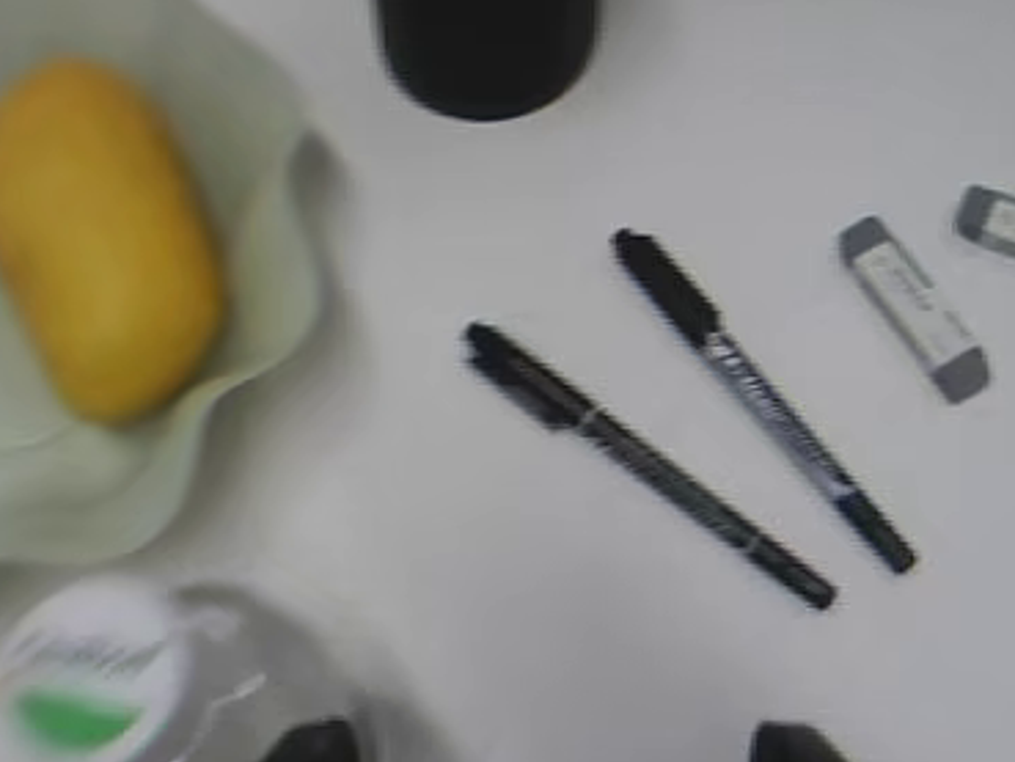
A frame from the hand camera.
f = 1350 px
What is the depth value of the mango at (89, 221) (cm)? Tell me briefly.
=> In camera coordinates, the mango at (89, 221) has a depth of 38.3 cm.
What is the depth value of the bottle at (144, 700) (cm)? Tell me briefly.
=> In camera coordinates, the bottle at (144, 700) has a depth of 21.7 cm.
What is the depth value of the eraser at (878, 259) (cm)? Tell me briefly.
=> In camera coordinates, the eraser at (878, 259) has a depth of 42.4 cm.
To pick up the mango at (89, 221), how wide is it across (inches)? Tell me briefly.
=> For the mango at (89, 221), the width is 2.4 in.
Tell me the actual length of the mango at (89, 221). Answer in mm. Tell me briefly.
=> Along its longest axis, the mango at (89, 221) measures 104 mm.
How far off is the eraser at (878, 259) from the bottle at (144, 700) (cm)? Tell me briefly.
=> The distance of the bottle at (144, 700) from the eraser at (878, 259) is about 28.8 cm.
